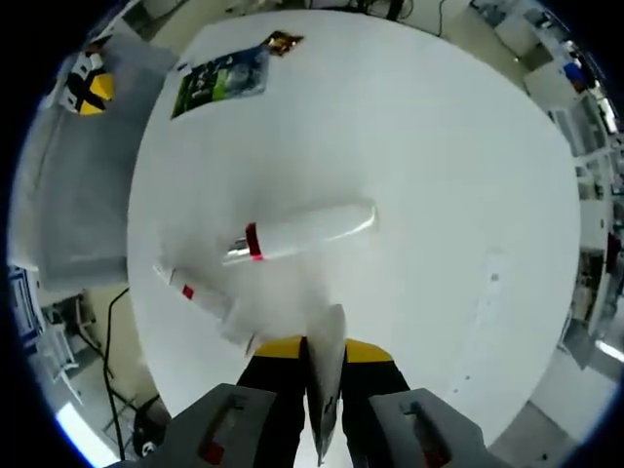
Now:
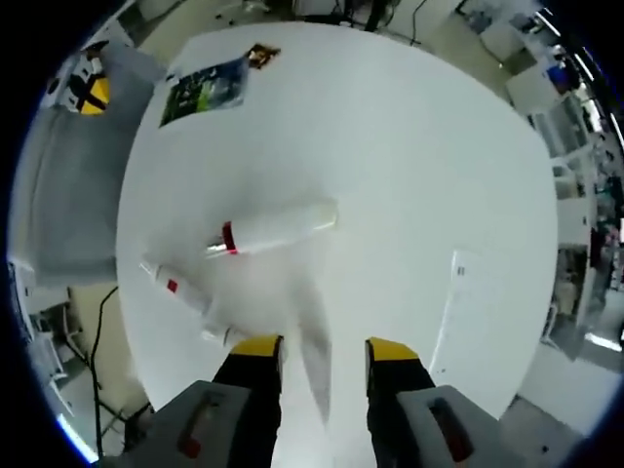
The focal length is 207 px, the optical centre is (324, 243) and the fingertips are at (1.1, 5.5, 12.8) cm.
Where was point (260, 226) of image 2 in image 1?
[288, 228]
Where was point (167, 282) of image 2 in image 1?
[182, 287]
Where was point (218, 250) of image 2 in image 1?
[240, 254]
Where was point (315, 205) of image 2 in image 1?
[348, 205]
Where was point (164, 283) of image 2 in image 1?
[179, 288]
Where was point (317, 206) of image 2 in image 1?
[351, 206]
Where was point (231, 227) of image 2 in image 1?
[256, 230]
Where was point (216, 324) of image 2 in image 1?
[237, 332]
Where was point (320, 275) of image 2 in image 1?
[350, 280]
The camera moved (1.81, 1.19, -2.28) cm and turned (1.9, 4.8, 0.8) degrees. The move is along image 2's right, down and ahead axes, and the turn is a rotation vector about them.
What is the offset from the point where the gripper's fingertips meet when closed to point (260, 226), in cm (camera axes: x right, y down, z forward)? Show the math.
Same point in image 1: (288, 228)
Lens distortion: too large to triangulate
Depth by eye ≈ 21.5 cm
Right of the camera ≈ -6.9 cm
Down from the camera ≈ -1.9 cm
Offset = (right, down, depth) - fingertips = (-6.9, -1.9, 21.5) - (1.1, 5.5, 12.8) = (-8.0, -7.4, 8.7) cm
If I closed now, would that point be between the fingertips? no
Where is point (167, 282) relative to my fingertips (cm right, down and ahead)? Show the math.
Same point in image 1: (182, 287)
Lens distortion: significant, but it mostly cancels in the depth
Without the rotation = (182, 287) rotated by (-1.9, -4.8, -0.8) degrees = (154, 300)
Parallax in y = 300 - 282 = 18 px
Pixels from centre = 300 - 243 = 57 px
Depth = (focal length × move down - pixels from centre × move ahead) / parallax = (207 × 1.19 - 57 × (-2.28)) / 18 = (246.33 - (-129.96)) / 18 = 376.29 / 18 = 20.9 cm
Right of the camera ≈ -20.6 cm
Down from the camera ≈ 5.0 cm
Offset = (right, down, depth) - fingertips = (-20.6, 5.0, 20.9) - (1.1, 5.5, 12.8) = (-21.7, -0.5, 8.1) cm
If I closed now, would that point be between the fingertips? no
